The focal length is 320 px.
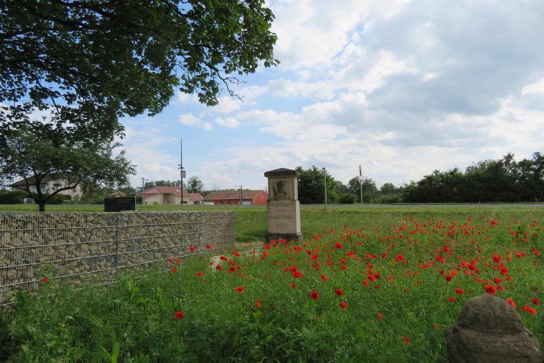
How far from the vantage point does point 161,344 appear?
2.87 m

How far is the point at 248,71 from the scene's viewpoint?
813 cm

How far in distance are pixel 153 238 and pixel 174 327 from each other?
3.86 m

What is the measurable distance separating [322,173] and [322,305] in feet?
156

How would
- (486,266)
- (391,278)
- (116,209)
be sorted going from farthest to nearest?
(116,209) → (486,266) → (391,278)

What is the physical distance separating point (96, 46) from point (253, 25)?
3108mm

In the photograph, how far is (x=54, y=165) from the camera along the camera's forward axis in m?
18.7

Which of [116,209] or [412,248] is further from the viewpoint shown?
[116,209]

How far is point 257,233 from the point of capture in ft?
42.2

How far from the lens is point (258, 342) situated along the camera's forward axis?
2824 mm

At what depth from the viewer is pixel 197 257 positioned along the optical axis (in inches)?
243

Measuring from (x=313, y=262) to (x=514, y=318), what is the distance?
319cm

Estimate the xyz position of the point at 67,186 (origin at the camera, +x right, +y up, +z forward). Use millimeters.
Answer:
(-12878, -343, 20422)

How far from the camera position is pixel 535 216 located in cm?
1322

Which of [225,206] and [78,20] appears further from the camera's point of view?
[225,206]

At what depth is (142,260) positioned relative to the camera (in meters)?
6.23

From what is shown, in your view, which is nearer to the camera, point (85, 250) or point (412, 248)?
point (85, 250)

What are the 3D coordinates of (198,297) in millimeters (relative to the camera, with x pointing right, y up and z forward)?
(-829, -1303, 3643)

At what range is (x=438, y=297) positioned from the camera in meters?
3.62

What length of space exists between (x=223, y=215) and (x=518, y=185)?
1619 inches

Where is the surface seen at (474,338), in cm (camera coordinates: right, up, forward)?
(145, -112, 232)

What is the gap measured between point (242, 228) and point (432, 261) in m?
9.28

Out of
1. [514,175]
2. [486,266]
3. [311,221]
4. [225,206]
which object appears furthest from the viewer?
[514,175]
